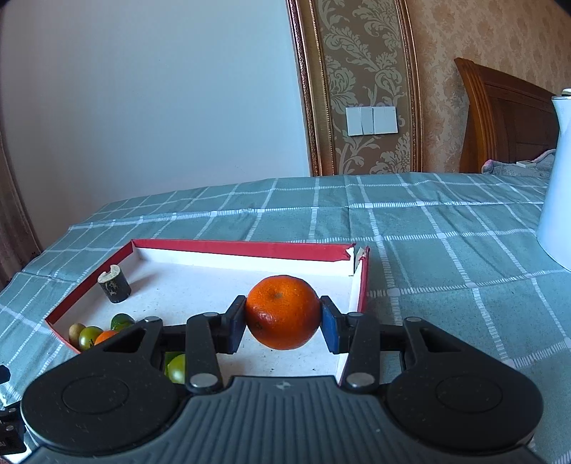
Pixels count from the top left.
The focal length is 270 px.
Which sits closer to the camera, the spot at pixel (489, 171) or the spot at pixel (268, 231), in this frame? -> The spot at pixel (268, 231)
Is the spot at pixel (498, 289) nearer the camera than the spot at pixel (488, 150), or is it the reverse? -> The spot at pixel (498, 289)
does the spot at pixel (210, 222) sit further than 97 centimeters away from the lens
Reply YES or NO. -> NO
Camera distance of the spot at pixel (379, 157) (cm)? -> 79.5 centimeters
Checking: how far is the spot at pixel (268, 231) from the spot at pixel (488, 150) (cm)? -> 88.5 centimeters
